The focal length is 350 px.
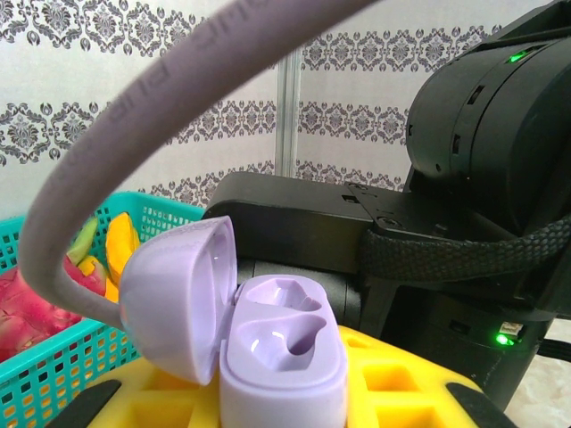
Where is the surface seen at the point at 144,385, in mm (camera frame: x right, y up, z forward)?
(-25, -32, 65)

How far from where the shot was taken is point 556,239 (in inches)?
3.29

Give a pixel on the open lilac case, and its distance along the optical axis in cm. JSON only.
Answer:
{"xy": [268, 374], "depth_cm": 5.4}

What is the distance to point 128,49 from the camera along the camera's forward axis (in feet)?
1.622

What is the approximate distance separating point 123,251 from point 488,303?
1.325 ft

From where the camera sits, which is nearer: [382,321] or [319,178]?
[382,321]

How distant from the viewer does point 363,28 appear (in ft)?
2.179

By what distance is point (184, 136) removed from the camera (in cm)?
61.0

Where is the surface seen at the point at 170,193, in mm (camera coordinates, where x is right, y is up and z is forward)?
(-190, 42, 614)

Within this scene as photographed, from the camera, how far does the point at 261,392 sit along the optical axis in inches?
2.03

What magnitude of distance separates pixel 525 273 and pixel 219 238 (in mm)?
83

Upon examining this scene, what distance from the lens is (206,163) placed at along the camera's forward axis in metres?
0.665

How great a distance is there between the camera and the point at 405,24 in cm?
62.1

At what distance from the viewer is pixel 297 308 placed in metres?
0.080

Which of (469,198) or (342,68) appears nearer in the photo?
(469,198)

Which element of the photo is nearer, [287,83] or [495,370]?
[495,370]

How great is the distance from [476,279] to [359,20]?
692mm

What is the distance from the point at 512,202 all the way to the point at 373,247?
0.037m
